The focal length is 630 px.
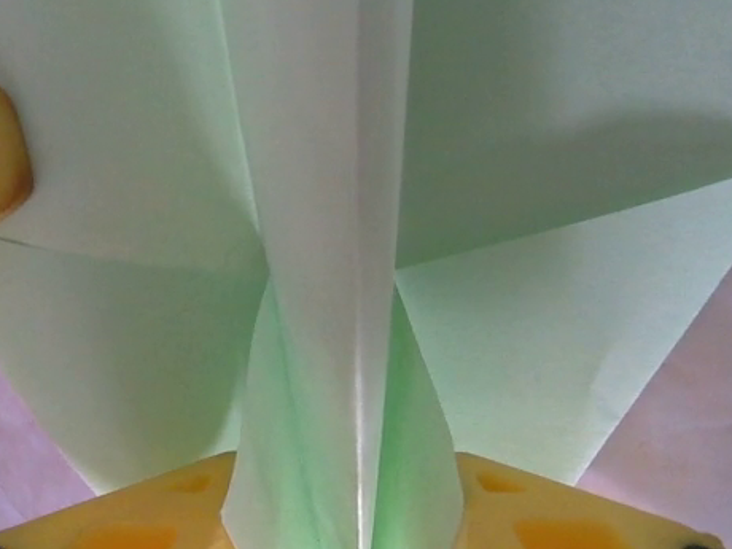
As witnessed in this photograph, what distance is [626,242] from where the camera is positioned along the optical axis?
89 millimetres

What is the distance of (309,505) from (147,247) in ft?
0.14

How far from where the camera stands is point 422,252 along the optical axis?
0.10 meters

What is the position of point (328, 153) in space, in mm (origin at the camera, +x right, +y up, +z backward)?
(-5, 16, -80)

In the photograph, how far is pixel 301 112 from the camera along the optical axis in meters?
0.08

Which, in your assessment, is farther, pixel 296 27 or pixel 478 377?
pixel 478 377

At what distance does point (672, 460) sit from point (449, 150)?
0.06 metres

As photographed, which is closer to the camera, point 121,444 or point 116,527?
point 116,527

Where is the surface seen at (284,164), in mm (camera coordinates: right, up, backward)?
(-11, 14, -80)

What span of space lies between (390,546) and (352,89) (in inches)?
2.43

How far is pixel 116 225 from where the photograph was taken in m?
0.08

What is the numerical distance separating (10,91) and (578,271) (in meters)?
0.08

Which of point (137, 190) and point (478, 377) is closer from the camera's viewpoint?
point (137, 190)

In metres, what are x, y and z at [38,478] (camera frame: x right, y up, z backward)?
(-0.108, -0.067, -0.204)

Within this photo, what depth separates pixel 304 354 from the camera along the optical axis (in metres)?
0.09

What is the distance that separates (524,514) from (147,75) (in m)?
0.07

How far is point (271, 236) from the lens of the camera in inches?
3.27

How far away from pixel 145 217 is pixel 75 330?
0.02m

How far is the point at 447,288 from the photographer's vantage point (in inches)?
4.12

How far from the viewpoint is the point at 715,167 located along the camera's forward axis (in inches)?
3.21

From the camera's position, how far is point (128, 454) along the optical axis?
0.09m
